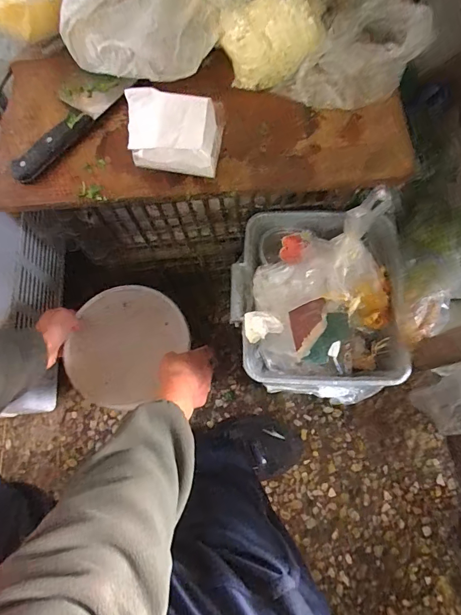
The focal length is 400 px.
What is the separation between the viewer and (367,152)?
0.453m

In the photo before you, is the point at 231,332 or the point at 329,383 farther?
the point at 231,332

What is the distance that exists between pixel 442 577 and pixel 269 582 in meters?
0.600

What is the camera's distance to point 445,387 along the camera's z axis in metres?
0.662

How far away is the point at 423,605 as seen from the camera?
2.385 ft

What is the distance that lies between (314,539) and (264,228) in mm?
587

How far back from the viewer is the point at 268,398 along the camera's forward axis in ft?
2.768

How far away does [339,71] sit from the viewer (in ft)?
1.496

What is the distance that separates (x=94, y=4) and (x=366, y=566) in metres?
0.974

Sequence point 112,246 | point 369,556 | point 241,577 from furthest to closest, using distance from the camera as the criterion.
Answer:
point 369,556 > point 112,246 > point 241,577

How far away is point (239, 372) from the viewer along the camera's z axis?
2.836 feet

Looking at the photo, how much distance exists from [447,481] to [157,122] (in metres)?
0.811

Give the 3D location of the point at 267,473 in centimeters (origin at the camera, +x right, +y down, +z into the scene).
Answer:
(7.0, 31.0, 76.6)

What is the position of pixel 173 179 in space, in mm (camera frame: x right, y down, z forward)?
(-66, -147, 454)

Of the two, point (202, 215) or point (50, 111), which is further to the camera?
point (202, 215)

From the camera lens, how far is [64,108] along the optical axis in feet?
1.597

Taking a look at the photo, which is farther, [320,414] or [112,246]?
[320,414]

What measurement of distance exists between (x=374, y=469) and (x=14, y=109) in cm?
85.1

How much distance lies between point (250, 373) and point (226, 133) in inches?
12.05

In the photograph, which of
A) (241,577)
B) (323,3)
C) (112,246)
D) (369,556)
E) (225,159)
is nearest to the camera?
(241,577)

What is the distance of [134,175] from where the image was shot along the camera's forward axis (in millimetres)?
466

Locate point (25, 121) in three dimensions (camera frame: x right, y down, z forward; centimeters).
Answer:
(-25.4, -23.1, 48.9)

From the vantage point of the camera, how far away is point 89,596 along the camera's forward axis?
0.852 feet
